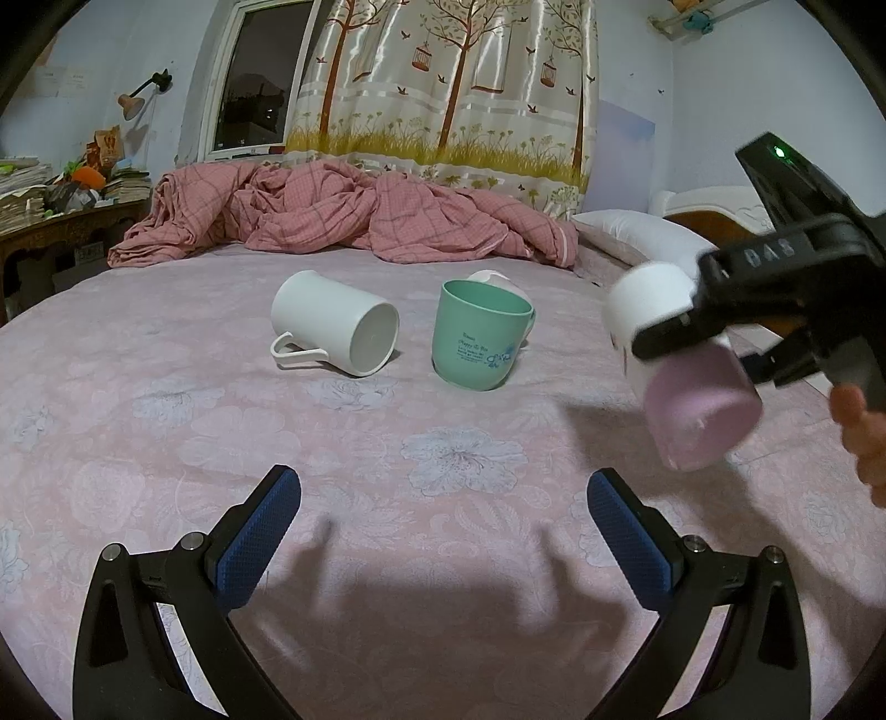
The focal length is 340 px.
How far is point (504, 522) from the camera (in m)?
0.17
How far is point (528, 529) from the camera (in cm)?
16.6
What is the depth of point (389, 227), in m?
0.92
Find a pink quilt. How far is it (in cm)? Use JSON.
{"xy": [333, 216], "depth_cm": 84.3}
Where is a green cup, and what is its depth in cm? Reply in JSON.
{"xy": [479, 333], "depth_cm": 29.4}
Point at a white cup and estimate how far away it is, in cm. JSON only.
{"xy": [338, 327], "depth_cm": 27.8}
